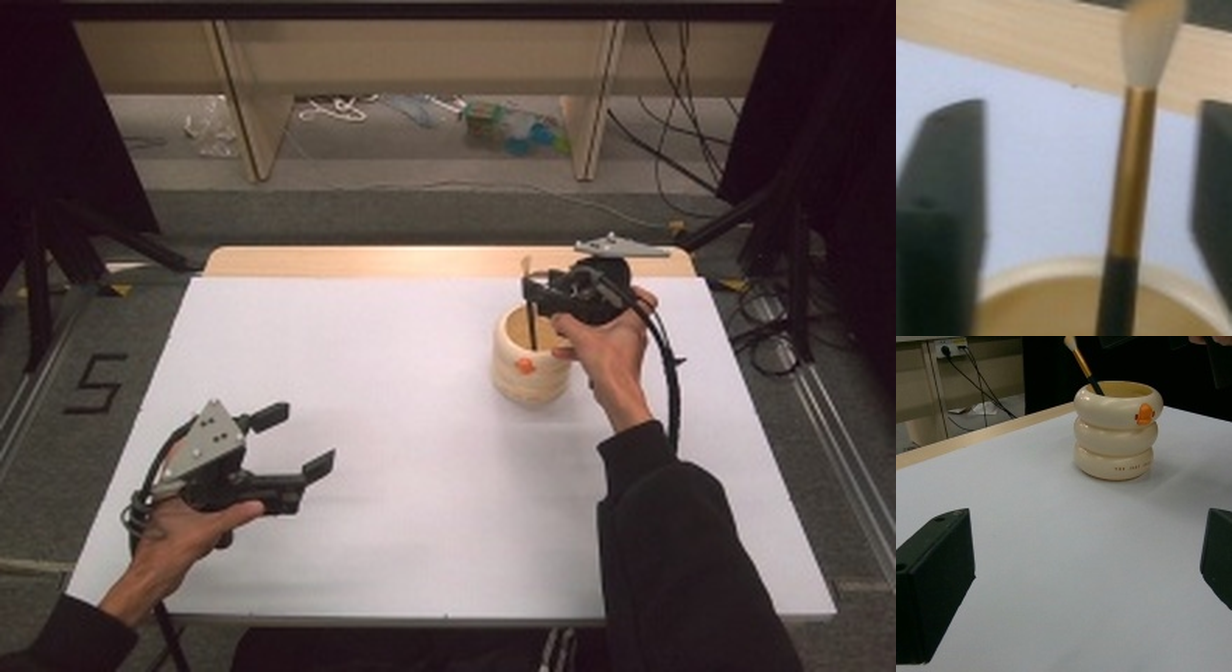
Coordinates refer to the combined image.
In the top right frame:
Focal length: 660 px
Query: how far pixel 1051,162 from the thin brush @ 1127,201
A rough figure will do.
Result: Approximately 0.21 m
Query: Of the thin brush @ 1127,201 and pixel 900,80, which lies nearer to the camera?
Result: The thin brush @ 1127,201
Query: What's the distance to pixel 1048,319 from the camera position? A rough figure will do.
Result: Approximately 0.17 m
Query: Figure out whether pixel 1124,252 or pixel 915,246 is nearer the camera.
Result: Pixel 915,246
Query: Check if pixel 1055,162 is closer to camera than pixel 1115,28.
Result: Yep
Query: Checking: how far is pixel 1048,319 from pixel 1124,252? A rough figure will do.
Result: Approximately 0.07 m
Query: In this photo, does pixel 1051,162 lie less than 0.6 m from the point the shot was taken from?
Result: Yep
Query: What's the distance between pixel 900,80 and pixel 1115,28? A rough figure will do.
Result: Approximately 0.14 m
